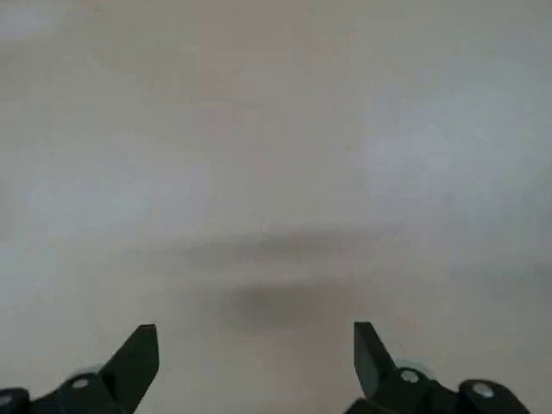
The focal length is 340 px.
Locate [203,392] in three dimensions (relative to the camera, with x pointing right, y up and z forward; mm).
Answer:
(-92, -232, 418)

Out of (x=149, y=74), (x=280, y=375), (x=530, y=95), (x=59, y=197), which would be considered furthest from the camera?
(x=59, y=197)

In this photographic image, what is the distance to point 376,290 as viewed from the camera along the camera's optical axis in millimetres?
362

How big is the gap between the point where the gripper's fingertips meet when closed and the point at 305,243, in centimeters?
22.8

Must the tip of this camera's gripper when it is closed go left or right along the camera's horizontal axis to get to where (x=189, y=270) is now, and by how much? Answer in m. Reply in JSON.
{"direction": "left", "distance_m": 0.101}

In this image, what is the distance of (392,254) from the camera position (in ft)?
1.169

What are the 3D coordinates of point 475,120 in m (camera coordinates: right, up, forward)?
(0.199, 0.088, 0.332)

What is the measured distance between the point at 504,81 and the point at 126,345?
38.6cm

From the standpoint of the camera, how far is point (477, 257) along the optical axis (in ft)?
1.102

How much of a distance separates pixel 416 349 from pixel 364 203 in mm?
165

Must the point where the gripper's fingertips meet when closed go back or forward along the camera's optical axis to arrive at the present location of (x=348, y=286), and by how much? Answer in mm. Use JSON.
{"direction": "forward", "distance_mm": 214}

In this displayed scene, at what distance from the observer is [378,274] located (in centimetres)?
36.1

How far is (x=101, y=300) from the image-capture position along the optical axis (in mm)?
452

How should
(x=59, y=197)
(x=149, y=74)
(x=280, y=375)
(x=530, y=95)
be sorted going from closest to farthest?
1. (x=530, y=95)
2. (x=280, y=375)
3. (x=149, y=74)
4. (x=59, y=197)

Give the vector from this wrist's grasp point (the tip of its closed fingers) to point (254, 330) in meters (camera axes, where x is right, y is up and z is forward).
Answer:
(-0.018, -0.092, 0.243)

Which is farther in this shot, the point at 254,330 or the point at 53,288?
the point at 53,288

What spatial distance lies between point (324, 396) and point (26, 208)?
18.93 inches

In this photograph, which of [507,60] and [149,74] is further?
[149,74]

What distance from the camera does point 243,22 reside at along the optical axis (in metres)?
0.388

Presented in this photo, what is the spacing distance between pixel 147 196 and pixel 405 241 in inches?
12.41

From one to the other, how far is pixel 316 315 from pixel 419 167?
0.644ft

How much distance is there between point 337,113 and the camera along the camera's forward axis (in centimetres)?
36.5

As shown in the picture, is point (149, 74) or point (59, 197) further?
point (59, 197)

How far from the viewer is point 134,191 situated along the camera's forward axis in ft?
1.419

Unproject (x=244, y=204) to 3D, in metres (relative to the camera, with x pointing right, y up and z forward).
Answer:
(-0.038, 0.004, 0.395)

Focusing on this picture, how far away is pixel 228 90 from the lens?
1.297 ft

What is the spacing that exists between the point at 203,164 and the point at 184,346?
23.1 centimetres
